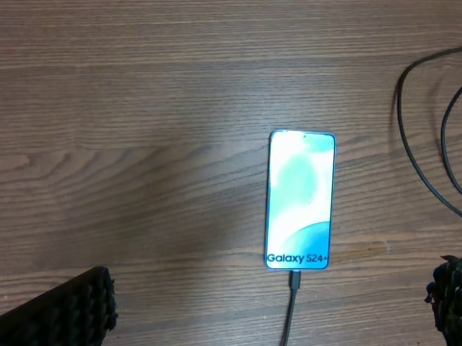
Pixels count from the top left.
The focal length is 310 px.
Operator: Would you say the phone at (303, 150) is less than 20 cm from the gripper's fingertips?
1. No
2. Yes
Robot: 1
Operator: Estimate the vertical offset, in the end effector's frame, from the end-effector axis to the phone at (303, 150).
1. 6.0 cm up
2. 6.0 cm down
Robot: 2
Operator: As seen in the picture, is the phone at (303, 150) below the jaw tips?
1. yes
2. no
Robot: 2
